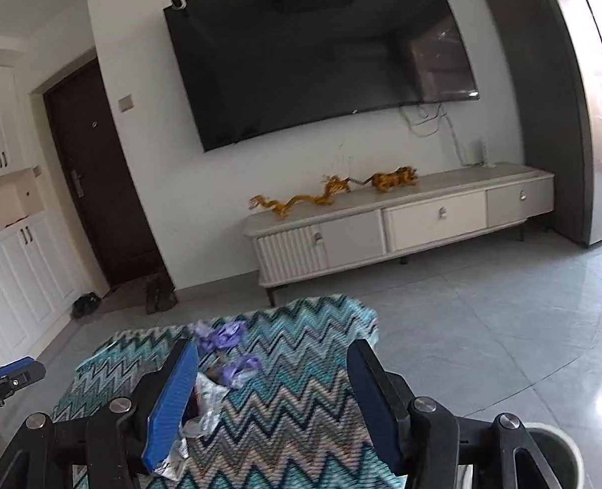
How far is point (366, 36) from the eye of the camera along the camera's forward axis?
130.4 centimetres

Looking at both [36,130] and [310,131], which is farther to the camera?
[36,130]

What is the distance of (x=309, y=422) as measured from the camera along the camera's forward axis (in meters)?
0.333

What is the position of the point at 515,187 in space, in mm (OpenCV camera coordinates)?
(1187, -333, 1373)

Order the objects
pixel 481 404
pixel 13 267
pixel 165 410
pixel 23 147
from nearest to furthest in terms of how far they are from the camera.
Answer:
pixel 165 410 < pixel 481 404 < pixel 13 267 < pixel 23 147

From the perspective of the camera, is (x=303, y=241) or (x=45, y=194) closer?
(x=303, y=241)

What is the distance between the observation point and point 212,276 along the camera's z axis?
176.9 cm

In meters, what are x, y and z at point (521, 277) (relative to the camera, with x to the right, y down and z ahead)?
(1.084, 0.134, 1.213)

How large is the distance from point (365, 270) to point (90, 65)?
2.588 m

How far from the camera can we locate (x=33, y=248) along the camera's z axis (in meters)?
1.667

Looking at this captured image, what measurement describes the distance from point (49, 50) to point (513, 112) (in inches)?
134.02

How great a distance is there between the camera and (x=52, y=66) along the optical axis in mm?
1504

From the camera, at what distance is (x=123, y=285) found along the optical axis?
2367mm

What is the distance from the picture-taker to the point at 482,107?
1.501 meters

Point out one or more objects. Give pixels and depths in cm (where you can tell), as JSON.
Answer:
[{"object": "cloth", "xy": [288, 468], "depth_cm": 27.5}, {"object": "round bin", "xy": [564, 464]}]

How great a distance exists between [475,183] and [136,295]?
237.5 cm

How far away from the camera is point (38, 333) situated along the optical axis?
5.027ft

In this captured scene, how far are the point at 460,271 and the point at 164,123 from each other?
5.649 feet
